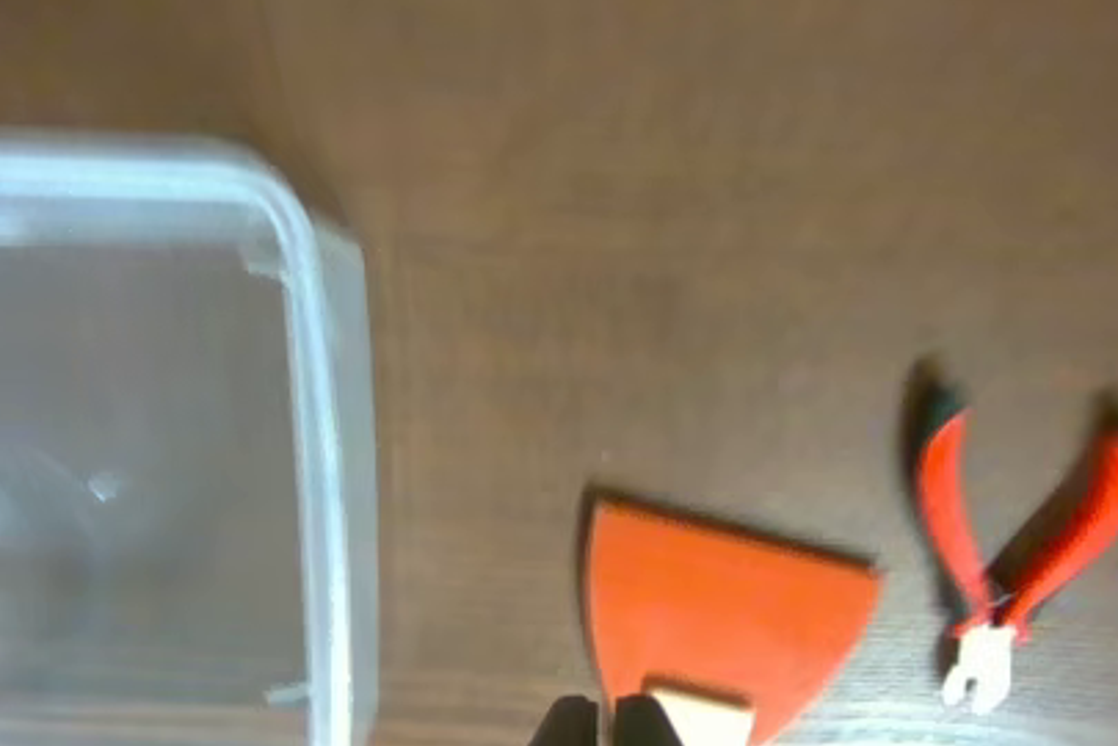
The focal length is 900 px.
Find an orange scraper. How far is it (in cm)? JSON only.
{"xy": [727, 609], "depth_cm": 29.3}
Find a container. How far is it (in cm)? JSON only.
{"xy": [45, 413], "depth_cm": 28.7}
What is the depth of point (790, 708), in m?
0.297
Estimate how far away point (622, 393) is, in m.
0.289
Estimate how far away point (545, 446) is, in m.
0.292
